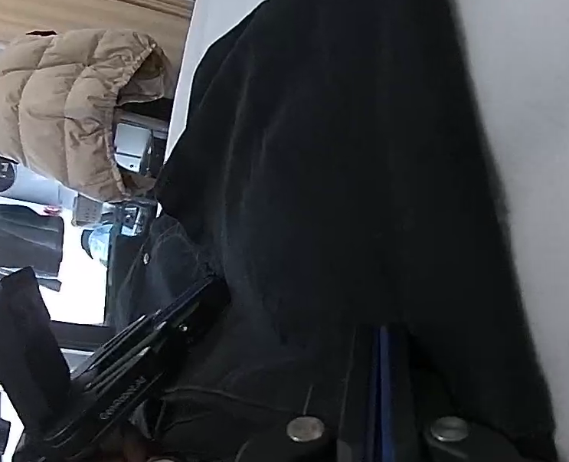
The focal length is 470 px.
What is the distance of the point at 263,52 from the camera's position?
0.706 feet

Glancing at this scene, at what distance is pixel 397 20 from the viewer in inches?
5.52

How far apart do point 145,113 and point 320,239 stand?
5.115ft

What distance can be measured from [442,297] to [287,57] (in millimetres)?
133

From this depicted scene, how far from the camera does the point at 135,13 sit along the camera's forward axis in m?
1.70

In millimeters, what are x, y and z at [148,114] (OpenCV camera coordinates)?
(-491, -399, 1588)

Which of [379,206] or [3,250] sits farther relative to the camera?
[3,250]

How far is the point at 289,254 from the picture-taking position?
0.18 metres

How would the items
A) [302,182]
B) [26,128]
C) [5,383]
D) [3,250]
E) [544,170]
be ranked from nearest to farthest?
1. [544,170]
2. [302,182]
3. [5,383]
4. [26,128]
5. [3,250]

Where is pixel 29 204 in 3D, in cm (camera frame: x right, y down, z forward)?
(-150.6, -13.6, 246.2)

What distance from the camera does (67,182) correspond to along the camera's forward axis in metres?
1.36

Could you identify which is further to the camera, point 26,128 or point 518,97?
point 26,128

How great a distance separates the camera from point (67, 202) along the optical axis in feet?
8.17

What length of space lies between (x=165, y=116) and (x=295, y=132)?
60.72 inches

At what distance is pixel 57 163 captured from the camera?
4.361ft

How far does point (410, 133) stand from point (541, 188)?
43 millimetres

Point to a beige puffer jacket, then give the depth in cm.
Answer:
[76, 109], 129.4 cm

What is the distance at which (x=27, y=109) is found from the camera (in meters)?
1.25
